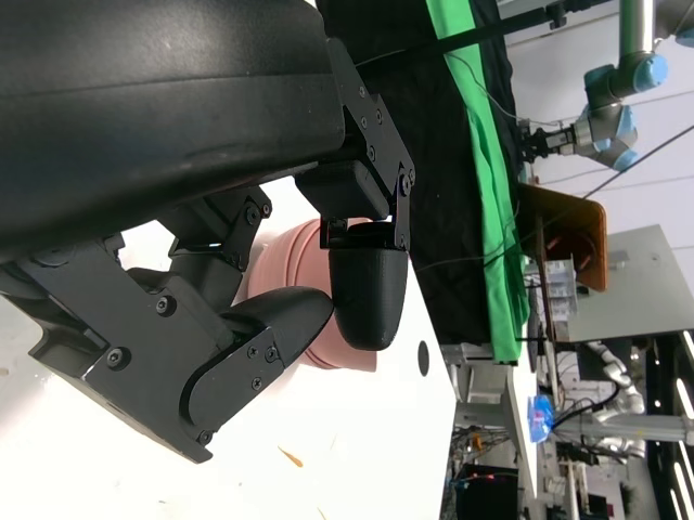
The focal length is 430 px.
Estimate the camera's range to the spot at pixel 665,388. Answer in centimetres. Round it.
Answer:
392 centimetres
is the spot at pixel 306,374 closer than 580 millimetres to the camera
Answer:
yes
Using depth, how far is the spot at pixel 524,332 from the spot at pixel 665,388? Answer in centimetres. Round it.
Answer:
374 centimetres
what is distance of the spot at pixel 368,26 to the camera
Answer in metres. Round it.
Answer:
0.79 metres
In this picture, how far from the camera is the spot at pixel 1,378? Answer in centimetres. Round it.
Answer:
19 centimetres
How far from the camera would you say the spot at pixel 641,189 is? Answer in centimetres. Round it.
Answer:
206 centimetres
